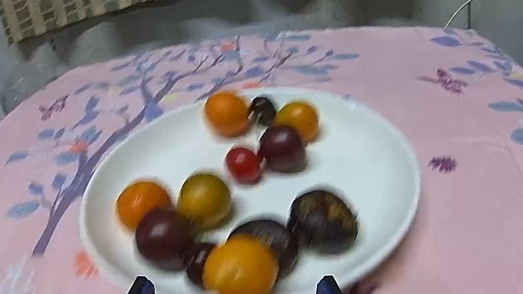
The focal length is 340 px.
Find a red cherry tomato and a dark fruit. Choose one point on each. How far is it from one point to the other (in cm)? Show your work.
Red cherry tomato: pixel (241, 162), depth ≈ 26.6 cm
Dark fruit: pixel (322, 220), depth ≈ 19.6 cm
Difference in the image plane ≈ 6.1 cm
Depth difference = 26.6 - 19.6 = 7.0 cm
Total distance = √(difference in the image plane² + depth difference²) = √(6.1² + 7.0²) = 9.3 cm
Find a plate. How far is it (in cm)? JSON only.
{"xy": [360, 155], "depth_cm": 27.4}
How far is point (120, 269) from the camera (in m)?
0.20
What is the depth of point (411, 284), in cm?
18.3
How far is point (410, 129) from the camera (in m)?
0.30
